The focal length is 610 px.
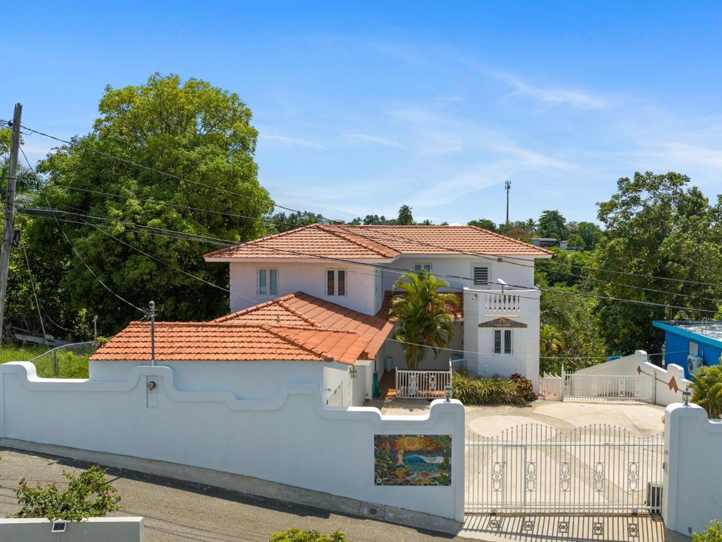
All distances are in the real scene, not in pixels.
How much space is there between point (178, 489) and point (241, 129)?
67.0 feet

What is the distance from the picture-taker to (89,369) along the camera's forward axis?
553 inches

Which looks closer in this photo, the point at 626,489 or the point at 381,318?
the point at 626,489

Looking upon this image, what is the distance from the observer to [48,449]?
13100 mm

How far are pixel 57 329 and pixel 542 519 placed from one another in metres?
24.6

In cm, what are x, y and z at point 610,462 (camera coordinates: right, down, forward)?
(582, 447, 1374)

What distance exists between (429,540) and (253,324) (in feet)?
20.8

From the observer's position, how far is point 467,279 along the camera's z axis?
26.0 m

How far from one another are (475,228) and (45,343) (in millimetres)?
19355

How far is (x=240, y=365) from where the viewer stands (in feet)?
42.6

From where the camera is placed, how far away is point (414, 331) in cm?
2209

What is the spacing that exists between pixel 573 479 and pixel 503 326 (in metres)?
9.74

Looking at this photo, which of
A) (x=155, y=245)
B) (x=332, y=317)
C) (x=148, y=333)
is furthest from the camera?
(x=155, y=245)

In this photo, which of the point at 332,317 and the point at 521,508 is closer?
the point at 521,508

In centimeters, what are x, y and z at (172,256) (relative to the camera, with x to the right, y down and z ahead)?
(-731, -57, 2419)

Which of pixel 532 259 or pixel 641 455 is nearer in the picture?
pixel 641 455

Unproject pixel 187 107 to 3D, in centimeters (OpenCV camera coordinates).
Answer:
(-771, -731, 2767)

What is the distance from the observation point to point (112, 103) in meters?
28.1

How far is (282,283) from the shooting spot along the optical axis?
2225 cm

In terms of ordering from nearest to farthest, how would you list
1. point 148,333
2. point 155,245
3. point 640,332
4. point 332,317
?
point 148,333, point 332,317, point 155,245, point 640,332

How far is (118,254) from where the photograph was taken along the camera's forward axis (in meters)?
24.1

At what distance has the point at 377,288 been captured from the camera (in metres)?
23.5

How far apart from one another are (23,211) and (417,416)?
10.2 m
